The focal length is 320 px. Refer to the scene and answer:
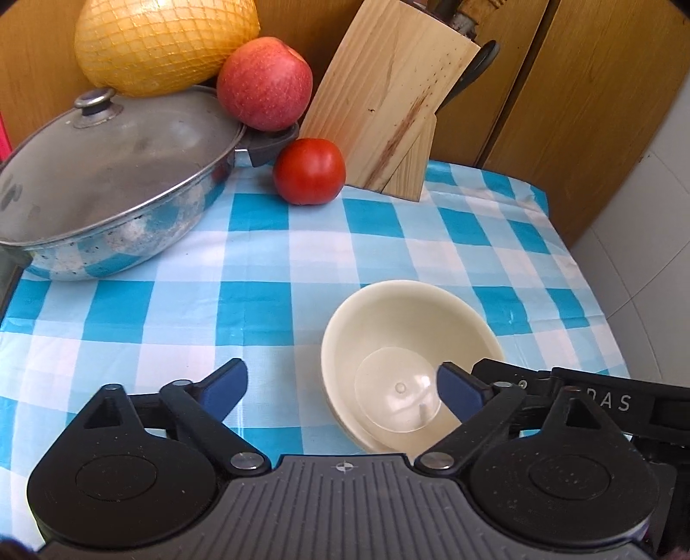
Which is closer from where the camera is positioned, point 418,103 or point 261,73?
point 261,73

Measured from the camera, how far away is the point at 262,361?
0.208 metres

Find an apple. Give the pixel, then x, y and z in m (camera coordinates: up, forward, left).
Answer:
(265, 82), at (0.155, 0.197, 0.058)

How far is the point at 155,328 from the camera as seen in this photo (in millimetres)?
203

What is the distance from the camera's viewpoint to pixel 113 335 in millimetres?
190

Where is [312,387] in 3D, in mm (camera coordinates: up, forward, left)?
(-63, 205, 21)

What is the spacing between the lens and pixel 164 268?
0.767 feet

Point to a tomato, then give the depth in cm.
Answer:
(309, 175), 27.3 cm

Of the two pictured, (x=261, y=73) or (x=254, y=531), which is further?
(x=261, y=73)

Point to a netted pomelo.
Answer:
(164, 38)

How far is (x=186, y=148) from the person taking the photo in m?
0.276

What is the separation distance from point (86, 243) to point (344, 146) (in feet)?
0.829

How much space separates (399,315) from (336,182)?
5.85 inches

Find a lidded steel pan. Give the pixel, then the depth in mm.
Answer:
(108, 181), 256 mm

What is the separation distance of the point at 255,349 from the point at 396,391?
3.90 inches

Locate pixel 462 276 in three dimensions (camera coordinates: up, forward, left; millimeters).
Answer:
(15, 297, -114)

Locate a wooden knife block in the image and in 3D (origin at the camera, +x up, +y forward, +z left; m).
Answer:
(388, 103), at (0.178, 0.266, -0.041)

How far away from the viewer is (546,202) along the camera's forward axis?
46.9cm

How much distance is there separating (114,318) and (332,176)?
0.223m

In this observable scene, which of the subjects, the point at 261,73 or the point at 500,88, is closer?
the point at 261,73

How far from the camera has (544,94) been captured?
1.056ft

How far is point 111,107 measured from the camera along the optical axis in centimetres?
18.3
